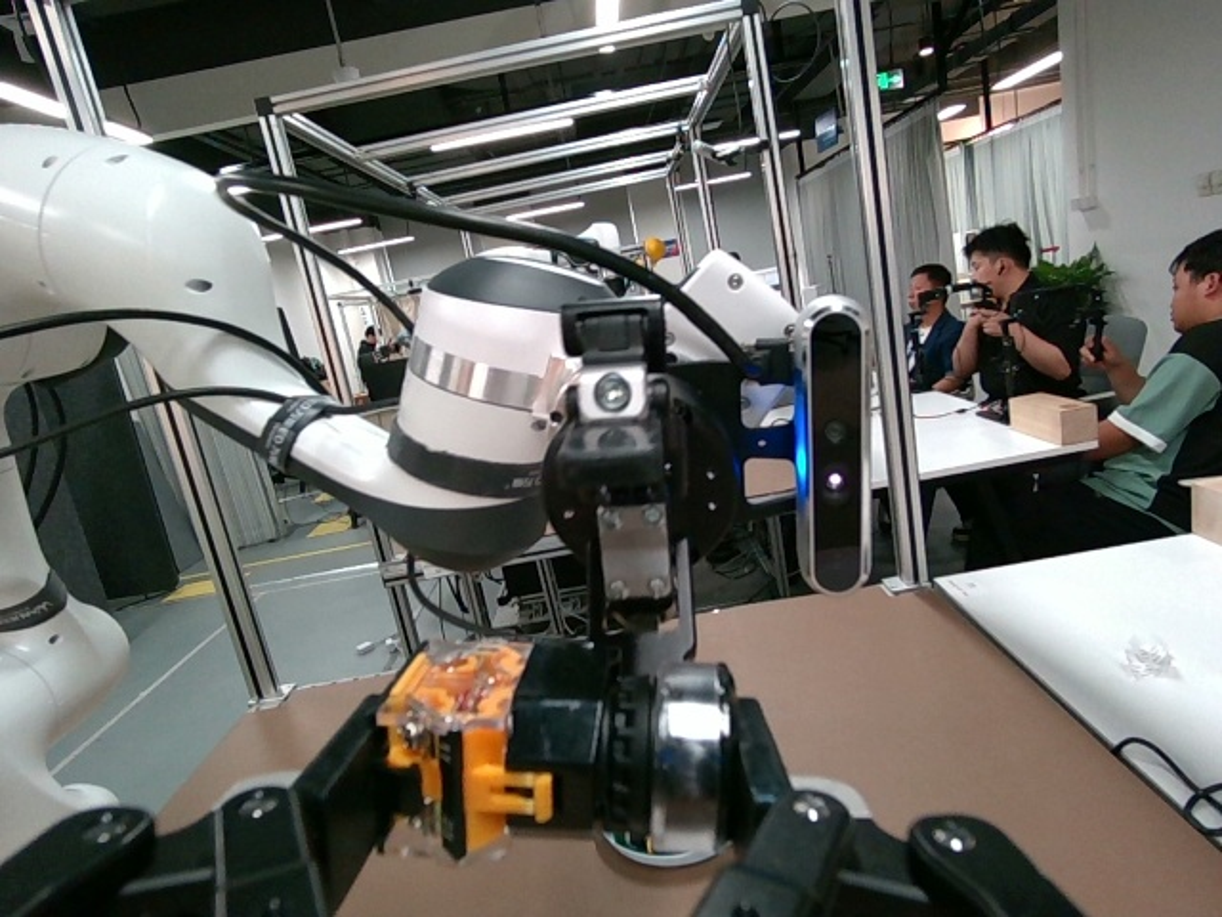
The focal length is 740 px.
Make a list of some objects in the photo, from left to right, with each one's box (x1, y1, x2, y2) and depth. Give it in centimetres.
black cable: [0, 308, 328, 395]; 42.0 cm
brown cardboard box: [1008, 394, 1098, 445]; 204.7 cm

